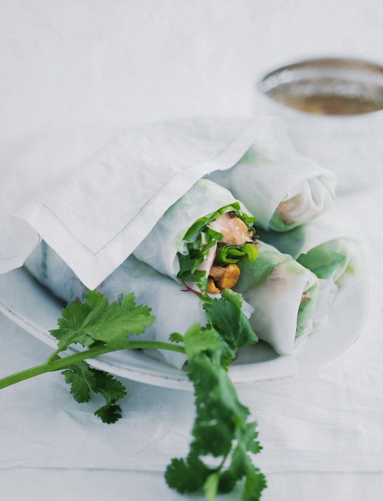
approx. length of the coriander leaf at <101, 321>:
0.044 meters
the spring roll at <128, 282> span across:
0.042 meters
